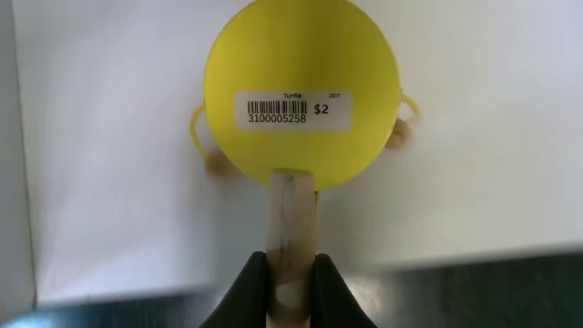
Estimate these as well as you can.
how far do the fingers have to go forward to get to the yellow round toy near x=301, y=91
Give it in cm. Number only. 0.9
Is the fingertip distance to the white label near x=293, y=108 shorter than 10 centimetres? Yes.
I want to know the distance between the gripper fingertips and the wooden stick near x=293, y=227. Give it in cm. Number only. 1.9
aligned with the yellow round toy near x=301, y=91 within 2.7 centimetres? No.
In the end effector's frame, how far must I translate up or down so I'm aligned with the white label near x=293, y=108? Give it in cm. 4.9 up
